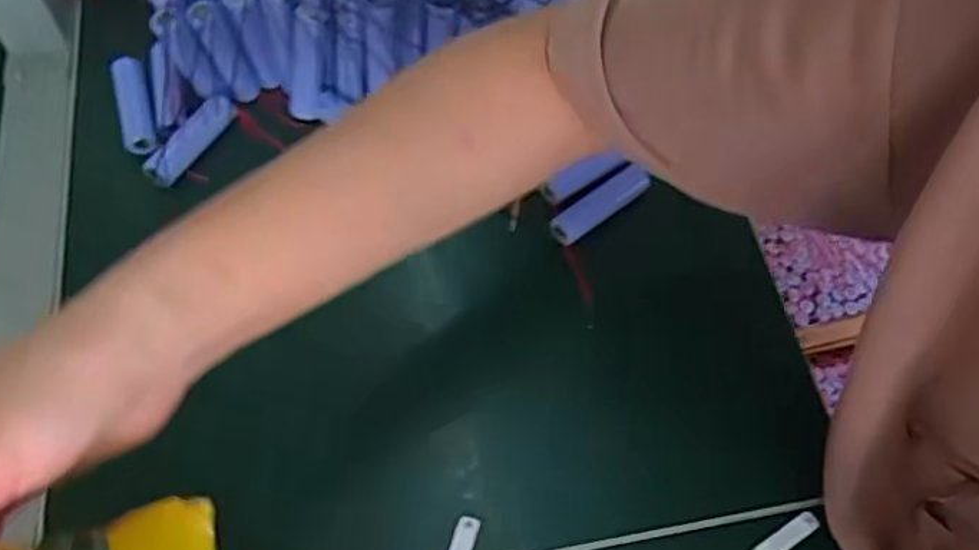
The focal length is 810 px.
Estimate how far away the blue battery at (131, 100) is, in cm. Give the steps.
Edge pixels: (125, 56), (142, 156)
True size ≈ 6.1 cm
Size in pixels = √((142 - 125)² + (156 - 56)²) = 101 px
Depth = focal length · true size / size in pixels = 810 · 6.1 / 101 = 48.9 cm
